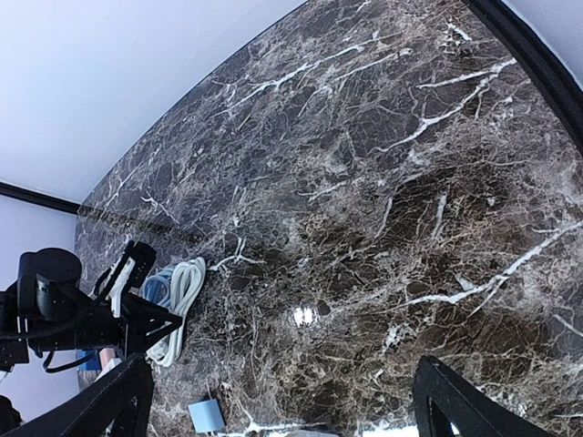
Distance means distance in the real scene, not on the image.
- Can you measure the spot at (100, 210) to the spot at (73, 36)? No need to be exact.
- 46 cm
- the depth at the spot at (133, 153)? No need to be exact.
- 67 cm
- Please tell me the depth of the spot at (73, 36) as seen from the camera. No need to be exact.
- 41 cm
- What depth would a depth sensor at the camera report for the spot at (219, 293)? No need to be exact.
- 40 cm
- Camera-to-spot at (100, 210) range? No need to be exact.
- 73 cm
- what depth is the spot at (480, 19) at
No need to be exact.
- 26 cm
- How far apart, point to point, are the spot at (51, 253) and the spot at (480, 19)? No need to be exact.
- 55 cm
